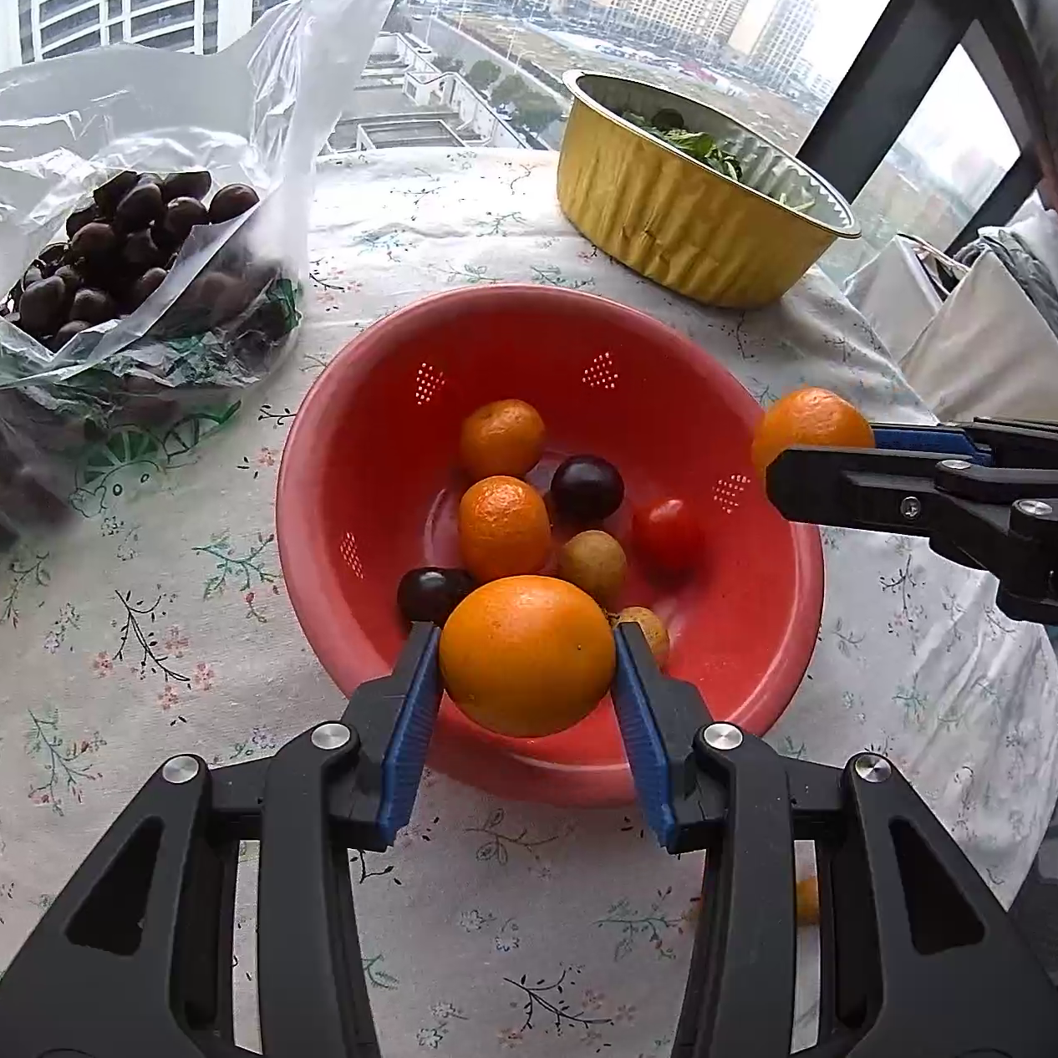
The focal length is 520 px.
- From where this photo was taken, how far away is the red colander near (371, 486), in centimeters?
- Its depth is about 18.1 cm.
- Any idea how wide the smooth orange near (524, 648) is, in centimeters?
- 3.8 cm, roughly.
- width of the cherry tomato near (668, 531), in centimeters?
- About 2.9 cm across.
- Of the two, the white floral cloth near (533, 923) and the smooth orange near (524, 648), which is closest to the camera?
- The smooth orange.
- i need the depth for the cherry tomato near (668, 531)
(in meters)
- Somewhere near 0.204 m.
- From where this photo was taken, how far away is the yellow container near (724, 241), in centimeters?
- It's 27.3 cm away.
